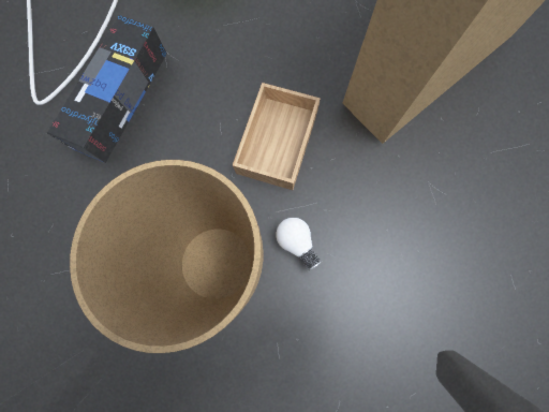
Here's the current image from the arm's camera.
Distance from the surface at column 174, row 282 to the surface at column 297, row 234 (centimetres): 8.7 cm
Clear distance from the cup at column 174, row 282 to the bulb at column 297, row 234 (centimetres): 1.6 cm
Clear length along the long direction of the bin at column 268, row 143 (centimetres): 6.4 cm
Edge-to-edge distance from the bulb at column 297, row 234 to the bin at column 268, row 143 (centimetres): 2.3 cm
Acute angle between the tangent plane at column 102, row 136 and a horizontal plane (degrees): 90 deg
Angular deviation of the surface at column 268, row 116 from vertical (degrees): 90 deg
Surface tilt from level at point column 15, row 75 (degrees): 0 deg
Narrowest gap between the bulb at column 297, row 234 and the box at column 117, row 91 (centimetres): 14.4 cm
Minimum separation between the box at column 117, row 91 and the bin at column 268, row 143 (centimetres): 9.1 cm
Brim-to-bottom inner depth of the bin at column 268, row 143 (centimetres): 1.6 cm
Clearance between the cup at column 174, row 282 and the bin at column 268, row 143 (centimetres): 3.7 cm
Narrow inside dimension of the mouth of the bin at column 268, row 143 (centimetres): 4.0 cm
